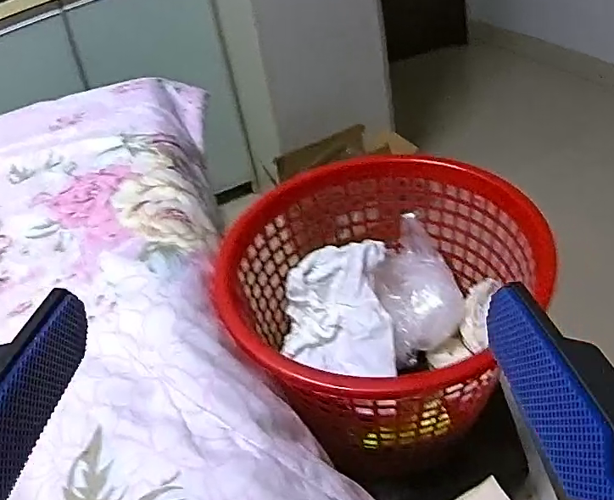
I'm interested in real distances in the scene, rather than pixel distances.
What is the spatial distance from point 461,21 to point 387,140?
1.43m

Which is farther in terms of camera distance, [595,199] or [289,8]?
[595,199]

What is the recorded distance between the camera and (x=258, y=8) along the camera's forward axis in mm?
1012

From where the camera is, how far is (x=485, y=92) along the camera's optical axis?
6.122 feet

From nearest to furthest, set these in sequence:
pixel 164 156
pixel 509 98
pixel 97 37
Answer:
pixel 164 156, pixel 97 37, pixel 509 98

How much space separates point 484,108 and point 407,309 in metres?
1.65

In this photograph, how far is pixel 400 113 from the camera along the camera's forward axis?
184.9 centimetres

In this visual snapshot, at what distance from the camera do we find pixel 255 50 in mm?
1102

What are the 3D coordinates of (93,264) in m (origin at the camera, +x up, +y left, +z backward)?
(-0.012, 0.132, -0.308)

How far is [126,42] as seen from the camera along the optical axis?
1171mm

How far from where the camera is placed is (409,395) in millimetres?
236

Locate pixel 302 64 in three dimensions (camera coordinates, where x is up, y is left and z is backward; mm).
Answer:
(417, 9, -1132)

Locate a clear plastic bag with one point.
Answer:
[420, 287]

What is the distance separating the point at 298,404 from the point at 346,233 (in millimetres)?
163

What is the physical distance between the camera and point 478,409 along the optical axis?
31.4cm

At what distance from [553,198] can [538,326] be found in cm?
139.3

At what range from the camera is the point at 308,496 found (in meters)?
0.20

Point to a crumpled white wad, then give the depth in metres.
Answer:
(343, 304), 0.337 metres

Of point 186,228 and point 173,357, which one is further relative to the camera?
point 186,228
